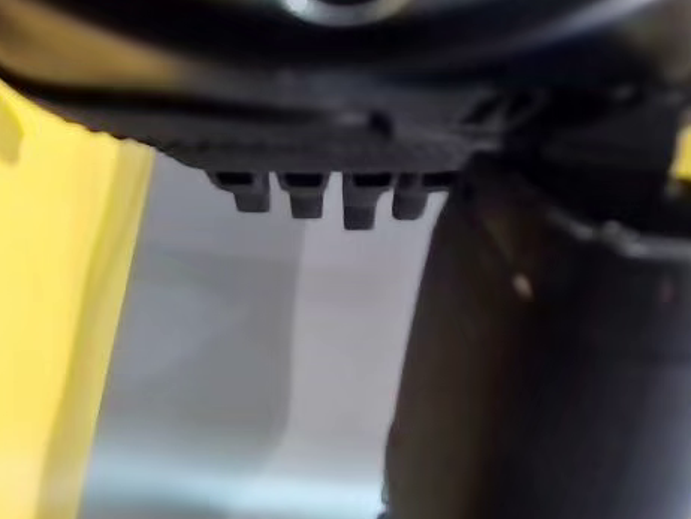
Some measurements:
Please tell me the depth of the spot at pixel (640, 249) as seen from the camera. Somewhere near 0.042 m.
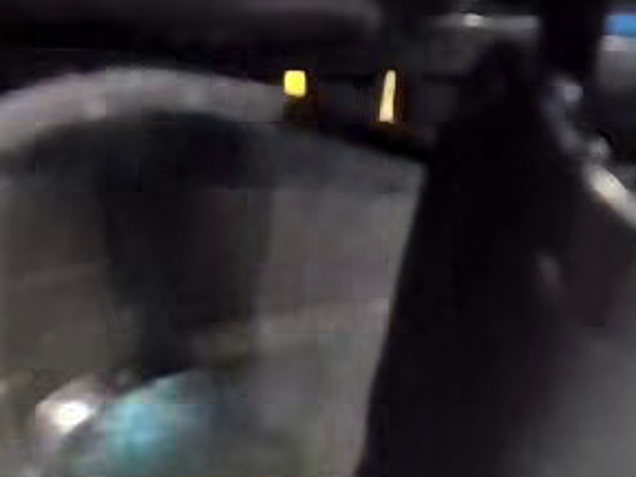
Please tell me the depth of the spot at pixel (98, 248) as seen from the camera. Somewhere near 0.082 m.
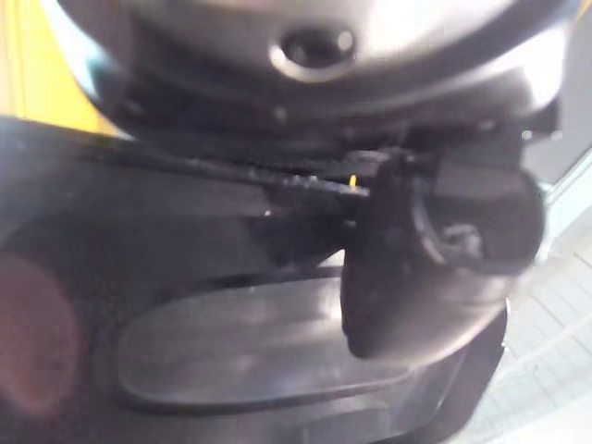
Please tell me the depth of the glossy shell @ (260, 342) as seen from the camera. Somewhere near 0.095 m.
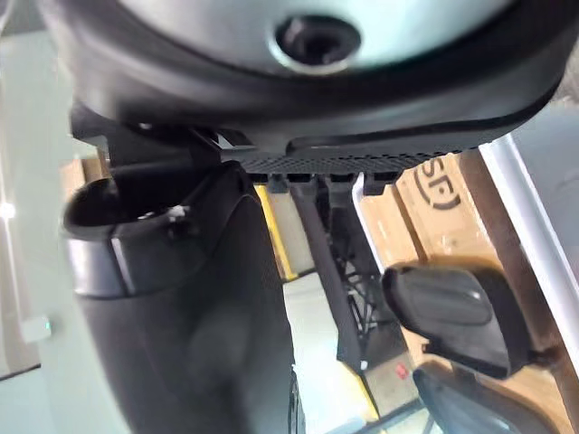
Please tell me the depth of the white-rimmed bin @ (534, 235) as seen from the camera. Somewhere near 0.272 m.
